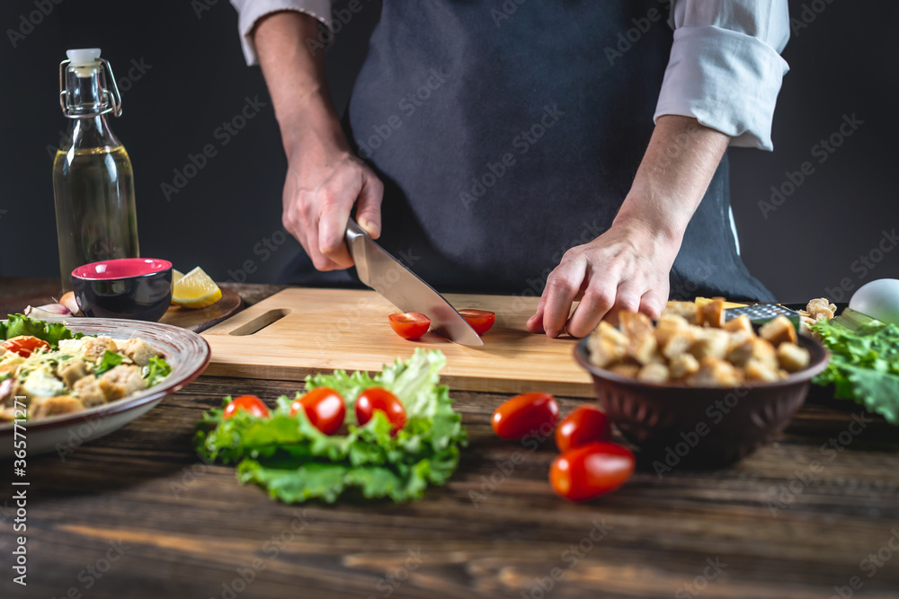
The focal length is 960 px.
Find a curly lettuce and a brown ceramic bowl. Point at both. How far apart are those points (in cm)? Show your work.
Curly lettuce: at (352, 452), depth: about 54.6 cm
Brown ceramic bowl: at (700, 414), depth: about 53.7 cm
Offset across the image: about 19.6 cm
Depth offset = 54.6 - 53.7 = 0.9 cm
Total distance = sqrt(offset across the image^2 + depth offset^2) = sqrt(19.6^2 + 0.9^2) = 19.6 cm
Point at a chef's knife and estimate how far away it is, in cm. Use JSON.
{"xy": [405, 286], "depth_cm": 82.8}
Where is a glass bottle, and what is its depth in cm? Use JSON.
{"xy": [91, 170], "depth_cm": 88.6}
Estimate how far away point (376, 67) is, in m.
1.026
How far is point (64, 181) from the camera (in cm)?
88.7
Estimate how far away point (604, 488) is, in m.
0.538
